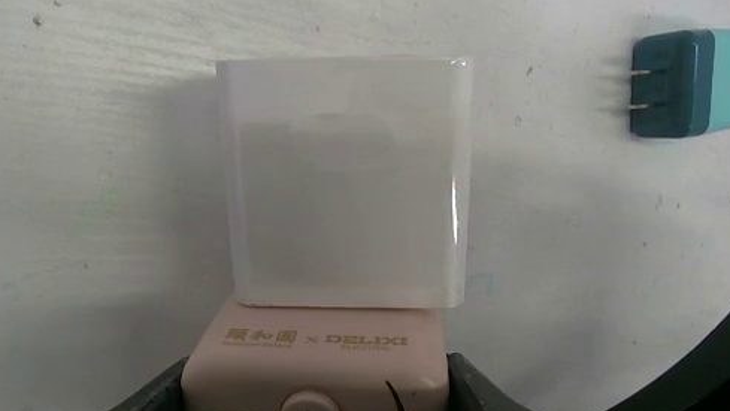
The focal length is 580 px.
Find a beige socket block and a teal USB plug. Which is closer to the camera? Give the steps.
Beige socket block: pixel (317, 407), depth ≈ 11.3 cm
Teal USB plug: pixel (691, 81), depth ≈ 22.2 cm
Depths: 11.3 < 22.2
Closer: beige socket block
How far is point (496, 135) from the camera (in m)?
0.215
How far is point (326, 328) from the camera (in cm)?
12.6
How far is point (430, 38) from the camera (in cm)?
19.4
